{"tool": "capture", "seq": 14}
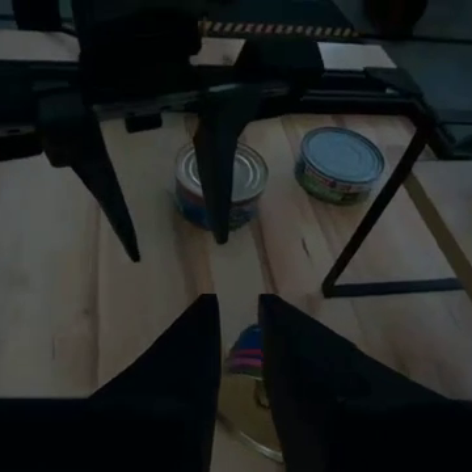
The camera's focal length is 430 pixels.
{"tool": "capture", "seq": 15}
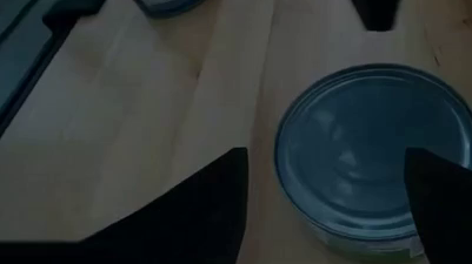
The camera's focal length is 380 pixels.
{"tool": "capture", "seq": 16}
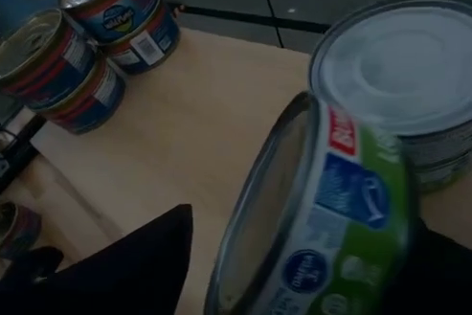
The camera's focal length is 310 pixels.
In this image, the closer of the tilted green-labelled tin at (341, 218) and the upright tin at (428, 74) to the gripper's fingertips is the tilted green-labelled tin.
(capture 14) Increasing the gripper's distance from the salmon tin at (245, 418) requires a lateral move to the left.
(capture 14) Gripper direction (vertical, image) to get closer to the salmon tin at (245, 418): down.
